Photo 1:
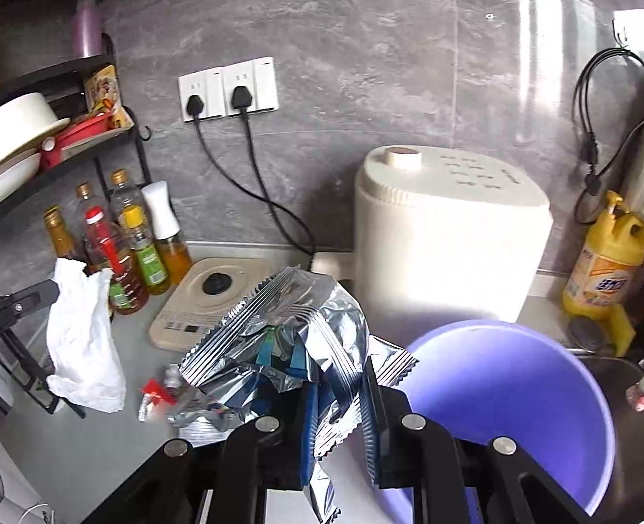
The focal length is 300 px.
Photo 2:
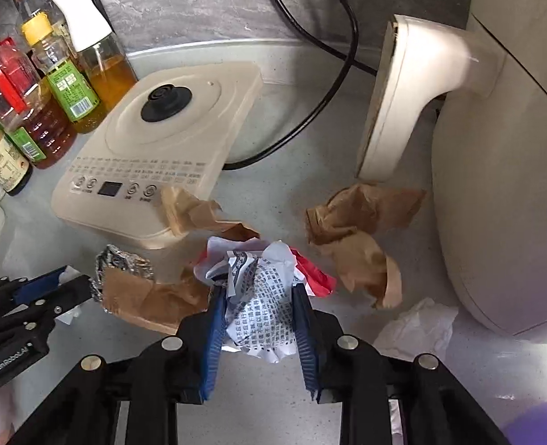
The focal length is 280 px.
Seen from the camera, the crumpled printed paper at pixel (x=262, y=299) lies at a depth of 11.0 cm.
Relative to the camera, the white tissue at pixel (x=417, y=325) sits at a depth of 13.0 cm.
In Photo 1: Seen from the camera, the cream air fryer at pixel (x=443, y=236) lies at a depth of 22.7 cm.
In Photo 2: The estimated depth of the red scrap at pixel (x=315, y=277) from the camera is 13.5 cm.
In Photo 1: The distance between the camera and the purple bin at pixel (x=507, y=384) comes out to 22.8 cm.
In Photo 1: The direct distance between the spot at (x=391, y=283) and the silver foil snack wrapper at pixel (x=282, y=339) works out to 18.3 cm.
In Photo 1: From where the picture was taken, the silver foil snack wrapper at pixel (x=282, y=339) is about 10.6 cm away.
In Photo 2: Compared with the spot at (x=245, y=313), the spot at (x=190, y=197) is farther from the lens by 5.4 cm.
